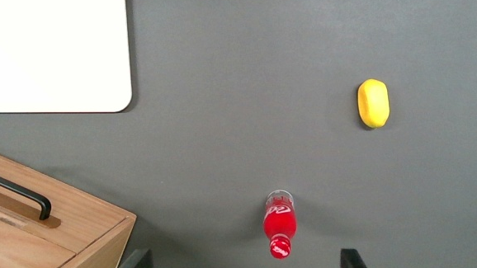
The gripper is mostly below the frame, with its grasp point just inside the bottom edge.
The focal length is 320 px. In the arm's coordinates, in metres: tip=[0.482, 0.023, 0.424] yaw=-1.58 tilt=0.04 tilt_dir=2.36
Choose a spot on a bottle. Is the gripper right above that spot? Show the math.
Bottle: at (280, 226)
Spot straight below the gripper: (265, 137)
Offset right in the image: about 0.023 m
Offset up in the image: about -0.111 m
Image right, in the arm's axes = (cos(yaw), sin(yaw)) = (cos(-1.58), sin(-1.58)) = (-0.009, -1.000)
Image up, in the arm's axes = (-sin(yaw), cos(yaw)) = (1.000, -0.009)
Move = offset right * image right + offset up * image up = 0.023 * (-0.009, -1.000) + (-0.111) * (1.000, -0.009) = (-0.111, -0.022) m
New position = tip + move = (0.482, 0.023) + (-0.111, -0.022) = (0.371, 0.001) m
Distance to move = sqrt((-0.111)^2 + (-0.022)^2) = 0.113 m
Lined up (within 0.02 m)? 0.113 >= 0.02, so no
